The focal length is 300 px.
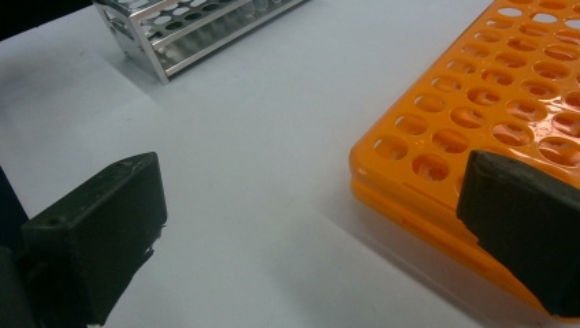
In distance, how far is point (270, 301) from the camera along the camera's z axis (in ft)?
0.538

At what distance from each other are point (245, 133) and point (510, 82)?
0.189 meters

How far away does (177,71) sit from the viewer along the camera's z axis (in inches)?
12.78

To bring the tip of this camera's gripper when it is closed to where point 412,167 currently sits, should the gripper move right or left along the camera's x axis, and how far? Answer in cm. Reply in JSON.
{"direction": "right", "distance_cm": 5.4}

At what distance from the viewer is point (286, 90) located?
0.924 feet

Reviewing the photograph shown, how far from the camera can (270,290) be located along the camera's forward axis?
0.550 ft

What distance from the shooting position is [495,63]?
0.193 m

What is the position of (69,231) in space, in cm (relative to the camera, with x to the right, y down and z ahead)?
(-4.0, 1.2, 5.4)

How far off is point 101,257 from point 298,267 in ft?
0.420

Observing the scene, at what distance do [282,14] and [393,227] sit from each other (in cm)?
31.4

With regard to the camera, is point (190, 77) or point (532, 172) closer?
point (532, 172)

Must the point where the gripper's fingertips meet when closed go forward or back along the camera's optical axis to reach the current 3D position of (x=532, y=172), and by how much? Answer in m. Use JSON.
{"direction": "back", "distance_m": 0.045}

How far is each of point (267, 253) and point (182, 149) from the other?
0.121 m

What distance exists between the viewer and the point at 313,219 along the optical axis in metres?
0.193

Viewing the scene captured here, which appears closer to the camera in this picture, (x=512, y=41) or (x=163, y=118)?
(x=512, y=41)

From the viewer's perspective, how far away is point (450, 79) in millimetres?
191

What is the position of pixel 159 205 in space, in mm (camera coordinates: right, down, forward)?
(-36, 12, 82)

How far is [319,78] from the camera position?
28.7 cm

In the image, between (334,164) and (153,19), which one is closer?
(334,164)

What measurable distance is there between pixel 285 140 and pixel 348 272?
11.5 centimetres

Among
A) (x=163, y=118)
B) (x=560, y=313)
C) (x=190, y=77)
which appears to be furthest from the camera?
(x=190, y=77)

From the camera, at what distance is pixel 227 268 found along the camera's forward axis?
17.9 cm

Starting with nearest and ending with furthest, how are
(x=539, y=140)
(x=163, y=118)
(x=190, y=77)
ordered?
(x=539, y=140), (x=163, y=118), (x=190, y=77)

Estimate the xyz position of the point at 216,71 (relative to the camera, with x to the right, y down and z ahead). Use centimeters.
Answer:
(-7.7, -9.8, 31.6)

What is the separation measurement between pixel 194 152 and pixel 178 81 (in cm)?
11.1

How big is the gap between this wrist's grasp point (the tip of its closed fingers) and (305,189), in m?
0.097

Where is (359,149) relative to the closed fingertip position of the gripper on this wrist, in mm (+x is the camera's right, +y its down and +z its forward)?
(29, -14, 49)
